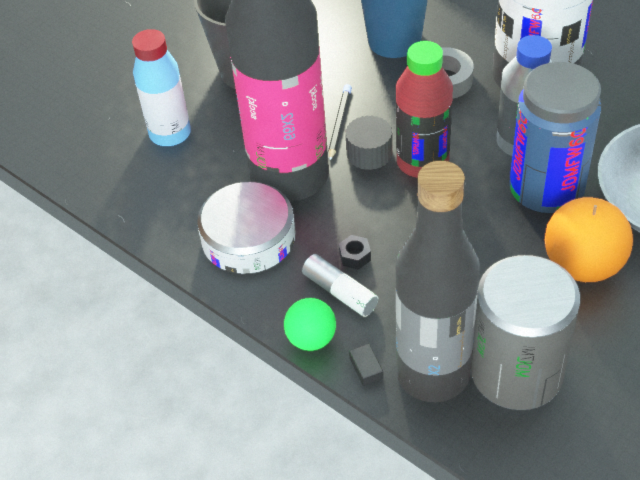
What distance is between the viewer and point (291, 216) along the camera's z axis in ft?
3.111

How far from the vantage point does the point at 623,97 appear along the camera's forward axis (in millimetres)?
1064

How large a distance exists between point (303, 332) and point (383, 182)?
8.14 inches

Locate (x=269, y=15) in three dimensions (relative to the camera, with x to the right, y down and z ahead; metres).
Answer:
(-0.040, -0.177, 0.848)

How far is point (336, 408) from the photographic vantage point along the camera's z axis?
0.885 meters

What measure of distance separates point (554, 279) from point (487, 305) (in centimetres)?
5.5

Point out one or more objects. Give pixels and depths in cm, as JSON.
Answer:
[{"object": "pencil", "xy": [339, 121], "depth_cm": 105.5}, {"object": "nut", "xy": [355, 245], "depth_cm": 95.6}]

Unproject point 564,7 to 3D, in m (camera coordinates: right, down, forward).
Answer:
(0.222, -0.211, 0.979)

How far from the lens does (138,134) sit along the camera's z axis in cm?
107.1

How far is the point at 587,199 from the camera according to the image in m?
0.902

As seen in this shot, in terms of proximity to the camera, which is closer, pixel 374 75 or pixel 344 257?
pixel 344 257

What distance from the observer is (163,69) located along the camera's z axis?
39.06 inches

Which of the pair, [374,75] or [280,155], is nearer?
[280,155]

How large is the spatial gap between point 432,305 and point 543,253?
0.739ft

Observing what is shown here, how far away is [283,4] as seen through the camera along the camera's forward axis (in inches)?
33.33

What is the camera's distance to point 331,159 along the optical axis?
40.71 inches

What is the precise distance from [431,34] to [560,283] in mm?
437

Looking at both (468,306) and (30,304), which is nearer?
(468,306)
